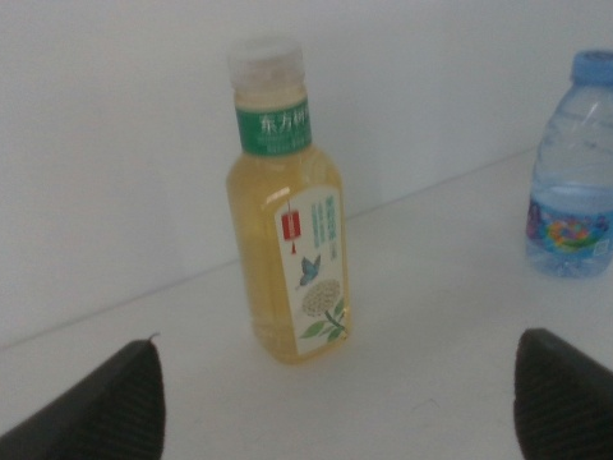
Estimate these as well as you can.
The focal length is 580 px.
Prompt: After a horizontal mirror of the image, is the bottle near (580, 184) found to the left or right of the cap near (273, 69)?
Response: left

Prompt: If the wrist camera were rolled a half turn about its viewing axis before the shot, which side of the bottle near (580, 184) would the cap near (273, 69) appear on, right or left?
Response: right

Prompt: Scanning upward from the bottom edge of the image, which of the bottle near (580, 184) or the cap near (273, 69) do you hit first?
Response: the bottle

